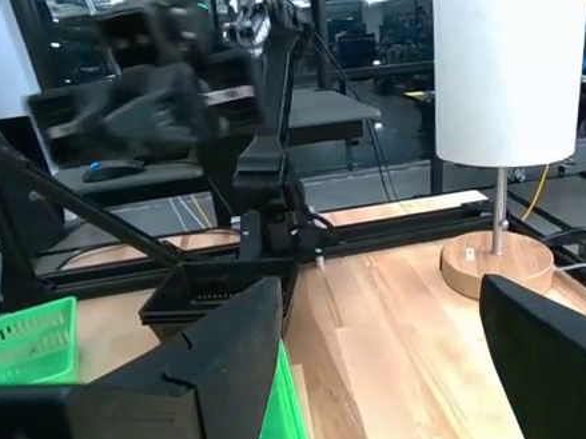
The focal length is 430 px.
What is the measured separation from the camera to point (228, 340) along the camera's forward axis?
7.1 centimetres

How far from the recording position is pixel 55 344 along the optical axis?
0.527m

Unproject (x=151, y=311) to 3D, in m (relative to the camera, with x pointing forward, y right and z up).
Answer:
(0.480, -0.148, -0.098)

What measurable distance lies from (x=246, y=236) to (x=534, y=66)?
458 mm

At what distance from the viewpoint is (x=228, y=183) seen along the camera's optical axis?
3.356 feet

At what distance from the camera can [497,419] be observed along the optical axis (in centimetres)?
35.0

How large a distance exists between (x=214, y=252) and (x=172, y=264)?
0.071 meters

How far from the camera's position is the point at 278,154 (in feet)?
1.979

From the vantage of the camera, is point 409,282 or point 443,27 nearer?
point 443,27

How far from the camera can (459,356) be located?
1.391 feet

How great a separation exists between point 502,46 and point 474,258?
26.1 centimetres

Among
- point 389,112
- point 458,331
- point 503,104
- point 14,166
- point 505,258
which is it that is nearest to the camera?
point 503,104

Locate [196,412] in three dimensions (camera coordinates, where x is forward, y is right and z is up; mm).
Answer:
(59, -13, -26)

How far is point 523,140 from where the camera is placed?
0.416m

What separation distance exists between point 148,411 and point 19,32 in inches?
147.43

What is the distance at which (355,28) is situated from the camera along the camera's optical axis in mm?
3222

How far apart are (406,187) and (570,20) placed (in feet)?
9.241

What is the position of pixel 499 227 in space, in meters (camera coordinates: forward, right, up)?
(0.517, 0.261, -0.010)

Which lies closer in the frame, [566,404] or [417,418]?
[566,404]

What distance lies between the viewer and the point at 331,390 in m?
0.414

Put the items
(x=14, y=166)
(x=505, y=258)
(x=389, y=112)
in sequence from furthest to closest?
1. (x=389, y=112)
2. (x=14, y=166)
3. (x=505, y=258)

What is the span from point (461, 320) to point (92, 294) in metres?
0.504

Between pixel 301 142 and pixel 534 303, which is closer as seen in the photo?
pixel 534 303
